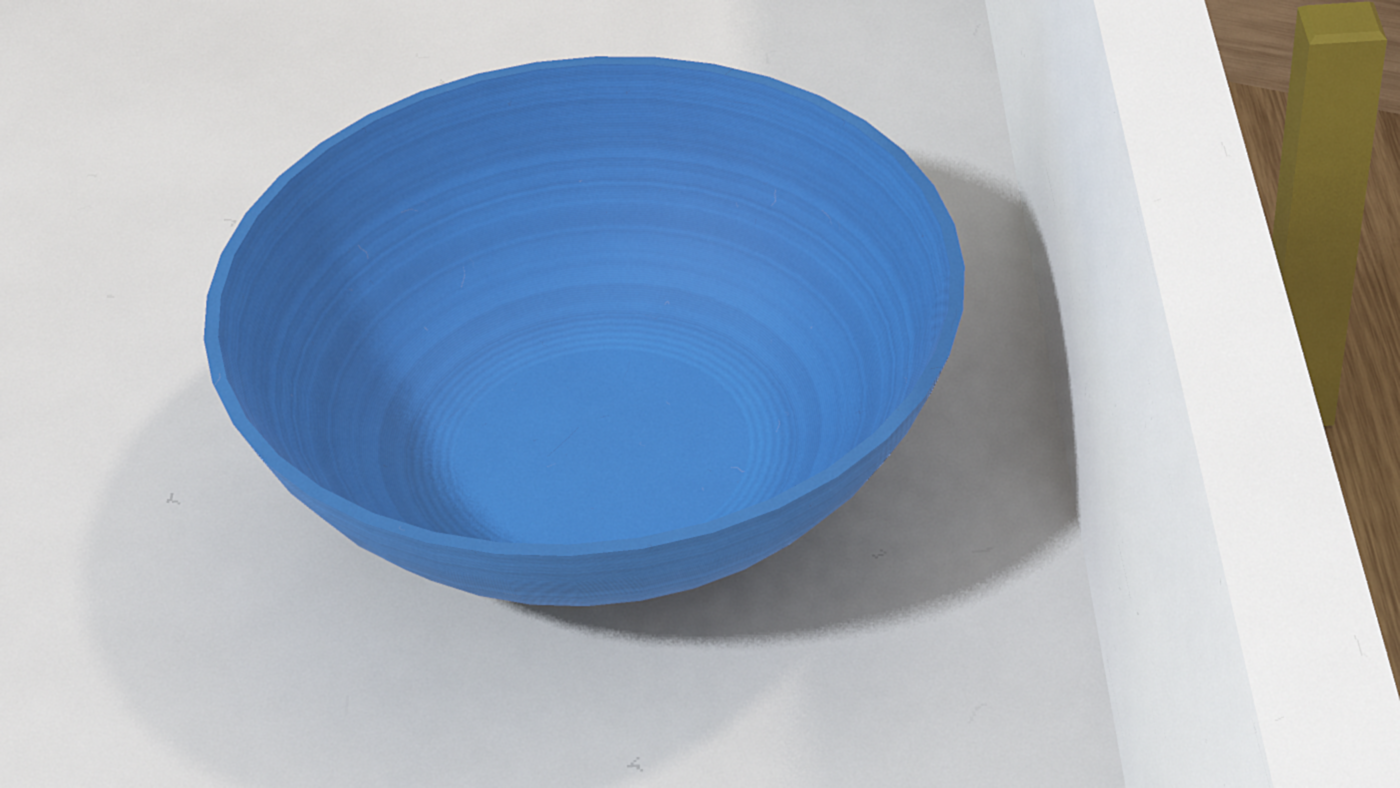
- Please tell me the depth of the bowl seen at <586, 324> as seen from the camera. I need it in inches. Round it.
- 25 inches, roughly.
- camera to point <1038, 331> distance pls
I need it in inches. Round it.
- It's 25 inches away.
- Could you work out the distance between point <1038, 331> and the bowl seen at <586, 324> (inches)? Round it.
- My estimate is 4 inches.
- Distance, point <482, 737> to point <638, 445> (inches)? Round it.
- 3 inches or so.
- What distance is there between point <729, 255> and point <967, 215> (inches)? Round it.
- They're about 3 inches apart.
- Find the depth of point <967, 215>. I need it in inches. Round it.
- Somewhere near 26 inches.
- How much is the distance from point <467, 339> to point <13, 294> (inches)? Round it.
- 5 inches
